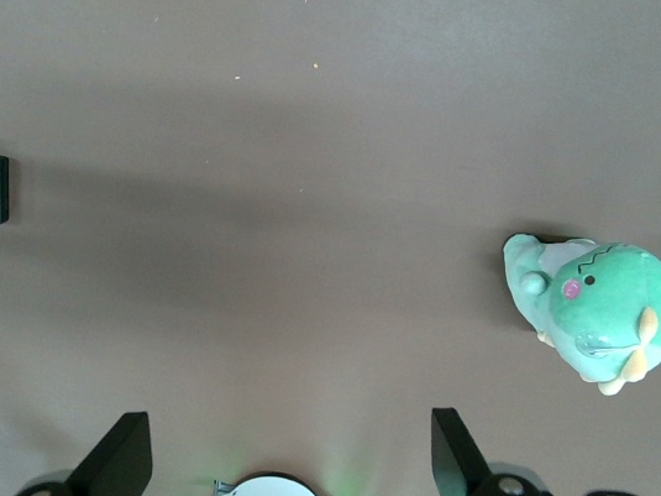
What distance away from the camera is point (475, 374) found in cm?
62.0

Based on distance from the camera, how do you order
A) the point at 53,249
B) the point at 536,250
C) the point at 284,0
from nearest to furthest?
the point at 284,0
the point at 536,250
the point at 53,249

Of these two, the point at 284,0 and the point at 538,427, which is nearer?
the point at 284,0

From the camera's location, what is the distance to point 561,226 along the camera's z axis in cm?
54.2

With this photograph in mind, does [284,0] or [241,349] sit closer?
[284,0]

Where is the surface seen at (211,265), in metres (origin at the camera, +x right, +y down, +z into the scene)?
(-0.144, 0.021, 0.580)

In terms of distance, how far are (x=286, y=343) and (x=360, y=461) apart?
22.0 cm

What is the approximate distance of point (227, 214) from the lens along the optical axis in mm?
555

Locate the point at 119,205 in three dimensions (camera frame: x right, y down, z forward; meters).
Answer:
(-0.249, -0.050, 0.557)

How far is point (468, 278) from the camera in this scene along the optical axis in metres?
0.572

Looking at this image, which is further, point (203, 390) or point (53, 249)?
point (203, 390)

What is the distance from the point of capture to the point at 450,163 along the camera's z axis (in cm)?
52.2

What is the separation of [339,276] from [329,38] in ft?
0.867

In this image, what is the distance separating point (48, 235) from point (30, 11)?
0.249m

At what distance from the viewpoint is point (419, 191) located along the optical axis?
0.535 meters

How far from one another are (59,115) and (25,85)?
0.046m

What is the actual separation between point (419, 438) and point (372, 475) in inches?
3.75

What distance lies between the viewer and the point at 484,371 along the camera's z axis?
61.8cm

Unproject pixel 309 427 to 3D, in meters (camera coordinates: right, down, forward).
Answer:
(-0.029, 0.249, 0.665)

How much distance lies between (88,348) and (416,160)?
1.610ft

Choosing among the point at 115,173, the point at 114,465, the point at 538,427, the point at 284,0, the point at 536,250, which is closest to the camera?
the point at 114,465

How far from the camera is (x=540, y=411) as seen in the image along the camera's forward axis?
0.638m

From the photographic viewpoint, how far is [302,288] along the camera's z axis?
0.586m
